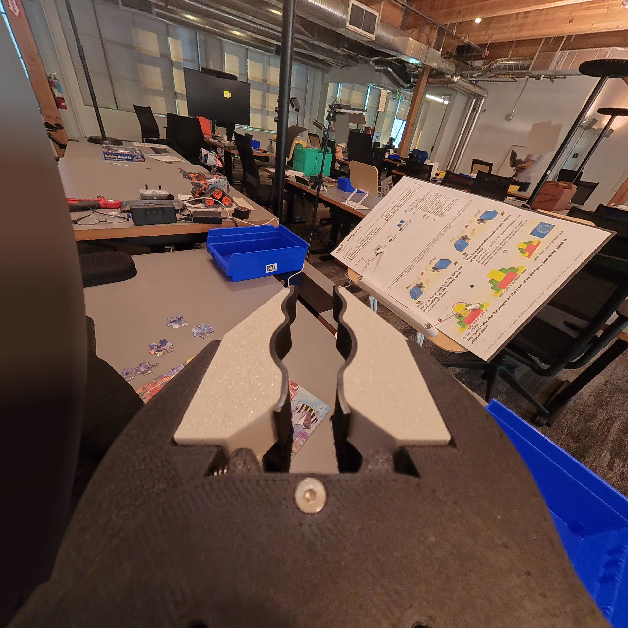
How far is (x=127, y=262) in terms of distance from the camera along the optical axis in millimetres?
770

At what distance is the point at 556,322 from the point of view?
3.826 feet

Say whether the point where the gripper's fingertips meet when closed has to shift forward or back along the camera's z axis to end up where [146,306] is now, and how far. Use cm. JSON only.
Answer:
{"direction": "forward", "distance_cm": 53.4}

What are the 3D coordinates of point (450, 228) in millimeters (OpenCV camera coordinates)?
(292, -183, 562)

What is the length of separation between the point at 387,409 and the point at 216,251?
91.8 cm

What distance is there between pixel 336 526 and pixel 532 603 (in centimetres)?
2.9

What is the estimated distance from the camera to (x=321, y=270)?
9.077ft

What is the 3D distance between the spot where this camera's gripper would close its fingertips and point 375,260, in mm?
506

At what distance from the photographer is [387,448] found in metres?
0.06

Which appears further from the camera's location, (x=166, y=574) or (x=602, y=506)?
(x=602, y=506)

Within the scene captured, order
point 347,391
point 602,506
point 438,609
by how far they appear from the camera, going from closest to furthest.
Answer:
point 438,609
point 347,391
point 602,506

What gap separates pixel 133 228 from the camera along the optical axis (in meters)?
0.85

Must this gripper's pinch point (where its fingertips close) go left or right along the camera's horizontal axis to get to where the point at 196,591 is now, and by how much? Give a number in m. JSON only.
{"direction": "left", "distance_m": 0.018}

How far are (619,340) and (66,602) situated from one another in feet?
6.75

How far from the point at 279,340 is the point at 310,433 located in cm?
42.4

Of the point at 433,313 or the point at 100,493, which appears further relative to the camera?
the point at 433,313

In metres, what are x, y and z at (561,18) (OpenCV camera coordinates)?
(4.105, -4.902, 4.365)

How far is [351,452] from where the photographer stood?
449 millimetres

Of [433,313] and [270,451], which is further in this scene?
[433,313]

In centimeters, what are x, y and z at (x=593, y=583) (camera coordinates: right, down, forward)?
(34.0, 32.8, 32.0)

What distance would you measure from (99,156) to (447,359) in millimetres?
2693

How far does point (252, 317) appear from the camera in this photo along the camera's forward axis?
4.18 inches

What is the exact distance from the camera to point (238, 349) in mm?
89

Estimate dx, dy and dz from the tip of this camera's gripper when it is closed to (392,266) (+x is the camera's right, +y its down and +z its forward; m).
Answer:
(0.177, -0.092, 0.444)

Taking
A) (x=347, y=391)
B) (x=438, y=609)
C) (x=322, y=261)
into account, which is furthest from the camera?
(x=322, y=261)

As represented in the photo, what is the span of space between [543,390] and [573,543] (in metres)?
1.80

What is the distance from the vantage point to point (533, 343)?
1.25m
